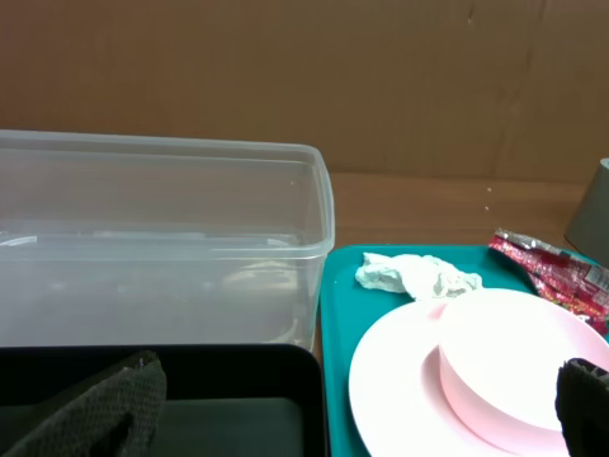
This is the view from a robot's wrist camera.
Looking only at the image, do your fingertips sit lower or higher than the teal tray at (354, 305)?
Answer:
lower
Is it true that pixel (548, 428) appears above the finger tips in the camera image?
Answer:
no
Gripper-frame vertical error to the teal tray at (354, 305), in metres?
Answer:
0.15 metres down
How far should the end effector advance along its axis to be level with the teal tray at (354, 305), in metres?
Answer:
0.23 metres
